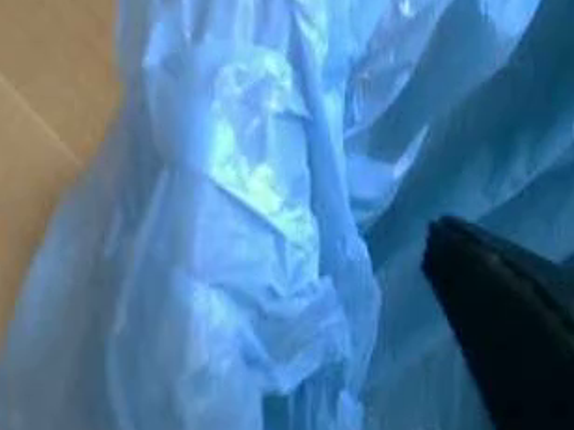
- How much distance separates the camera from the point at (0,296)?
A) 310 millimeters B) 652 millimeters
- A
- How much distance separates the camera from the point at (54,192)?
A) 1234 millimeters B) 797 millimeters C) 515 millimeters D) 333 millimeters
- D
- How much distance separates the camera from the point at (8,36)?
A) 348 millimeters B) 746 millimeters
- A
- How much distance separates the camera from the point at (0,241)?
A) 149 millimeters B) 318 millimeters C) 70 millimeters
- B
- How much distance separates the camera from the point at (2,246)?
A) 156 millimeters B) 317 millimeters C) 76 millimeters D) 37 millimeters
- B
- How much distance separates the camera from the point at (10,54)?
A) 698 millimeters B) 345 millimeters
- B
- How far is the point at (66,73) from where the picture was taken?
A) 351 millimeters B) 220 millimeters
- A
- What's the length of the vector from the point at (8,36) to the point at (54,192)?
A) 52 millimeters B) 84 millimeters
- B
